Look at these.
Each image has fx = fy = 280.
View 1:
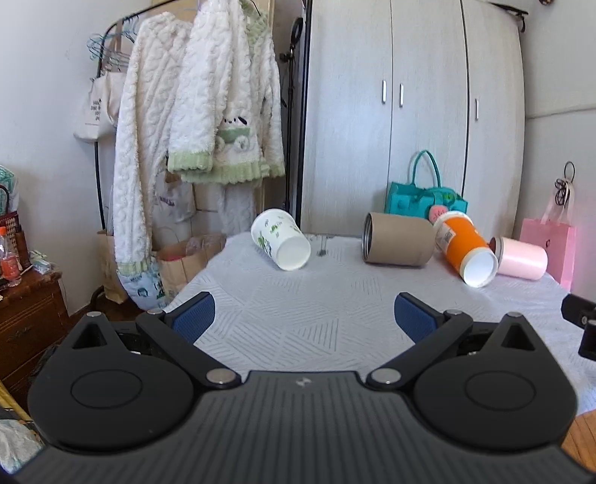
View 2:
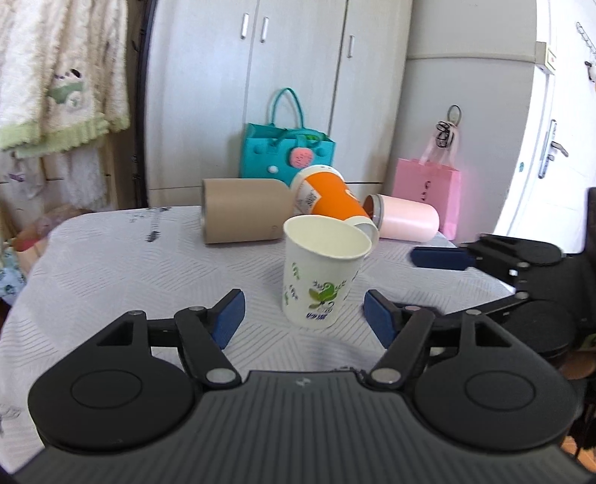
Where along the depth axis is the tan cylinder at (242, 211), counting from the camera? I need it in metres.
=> 0.304 m
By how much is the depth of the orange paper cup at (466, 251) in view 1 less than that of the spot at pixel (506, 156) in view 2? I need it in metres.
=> 0.329 m
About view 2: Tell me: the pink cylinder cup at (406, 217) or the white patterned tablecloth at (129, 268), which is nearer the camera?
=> the white patterned tablecloth
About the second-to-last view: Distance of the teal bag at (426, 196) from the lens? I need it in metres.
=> 0.882 m
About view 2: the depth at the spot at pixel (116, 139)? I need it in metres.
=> 0.917 m
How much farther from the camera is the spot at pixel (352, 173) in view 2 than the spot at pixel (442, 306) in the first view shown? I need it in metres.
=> 0.929 m
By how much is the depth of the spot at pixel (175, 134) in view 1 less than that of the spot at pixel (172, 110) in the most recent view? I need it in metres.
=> 0.165 m
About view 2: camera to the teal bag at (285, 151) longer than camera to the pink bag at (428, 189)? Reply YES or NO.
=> NO
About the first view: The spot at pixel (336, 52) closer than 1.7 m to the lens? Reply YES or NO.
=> YES
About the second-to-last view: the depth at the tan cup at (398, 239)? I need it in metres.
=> 0.389 m
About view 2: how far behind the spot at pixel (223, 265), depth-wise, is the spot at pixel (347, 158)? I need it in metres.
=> 0.888 m
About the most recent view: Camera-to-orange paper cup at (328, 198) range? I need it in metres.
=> 0.347 m
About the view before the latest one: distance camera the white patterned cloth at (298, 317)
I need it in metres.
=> 0.284 m
